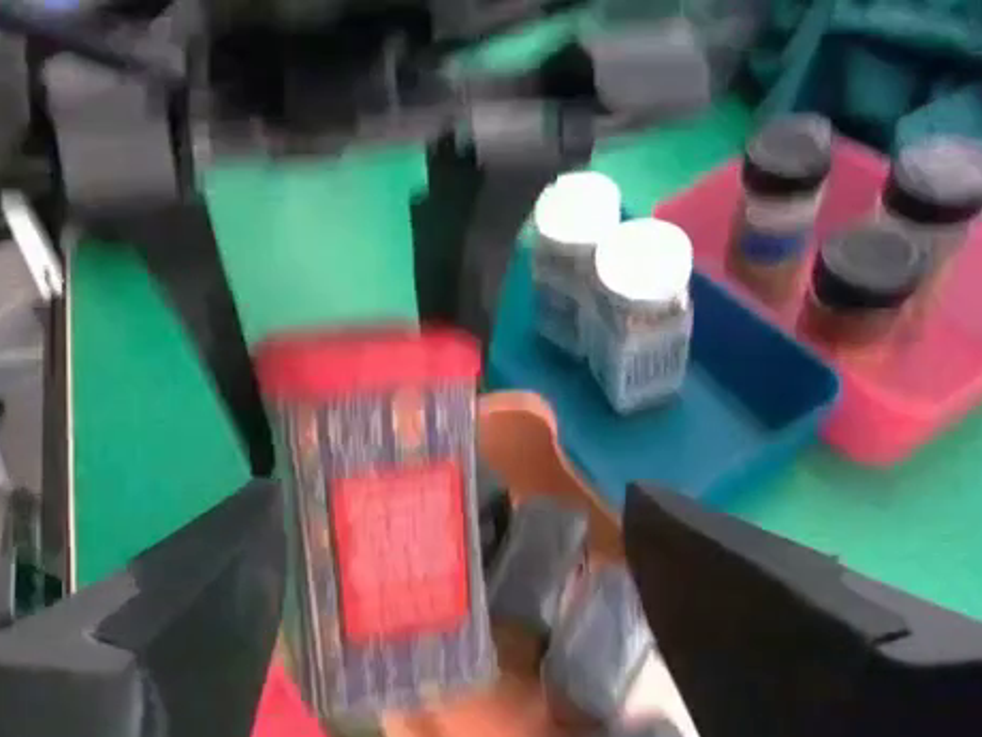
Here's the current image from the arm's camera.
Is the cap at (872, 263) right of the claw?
yes

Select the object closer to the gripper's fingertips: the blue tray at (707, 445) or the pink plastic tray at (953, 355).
the blue tray

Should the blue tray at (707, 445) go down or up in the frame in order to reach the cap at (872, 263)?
up

